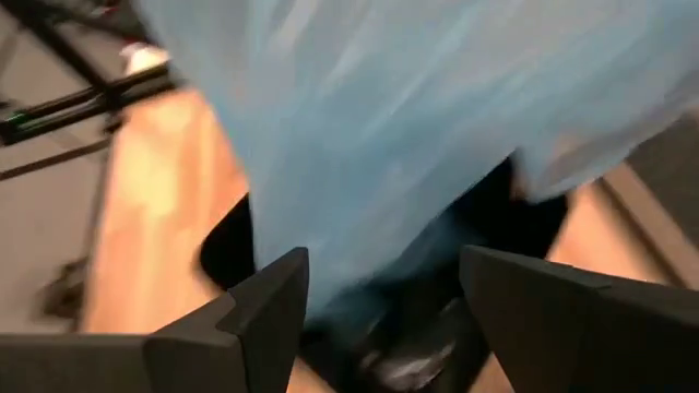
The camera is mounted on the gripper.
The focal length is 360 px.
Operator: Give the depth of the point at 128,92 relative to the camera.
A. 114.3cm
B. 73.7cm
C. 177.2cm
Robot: B
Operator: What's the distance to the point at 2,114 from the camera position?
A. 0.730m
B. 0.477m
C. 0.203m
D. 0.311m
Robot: A
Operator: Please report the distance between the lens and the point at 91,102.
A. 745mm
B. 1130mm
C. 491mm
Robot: A
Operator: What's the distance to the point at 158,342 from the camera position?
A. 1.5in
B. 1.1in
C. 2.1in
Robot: A
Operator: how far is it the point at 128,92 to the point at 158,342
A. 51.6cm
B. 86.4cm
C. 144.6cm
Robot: B
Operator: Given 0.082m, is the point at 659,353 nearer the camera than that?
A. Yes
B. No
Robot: A
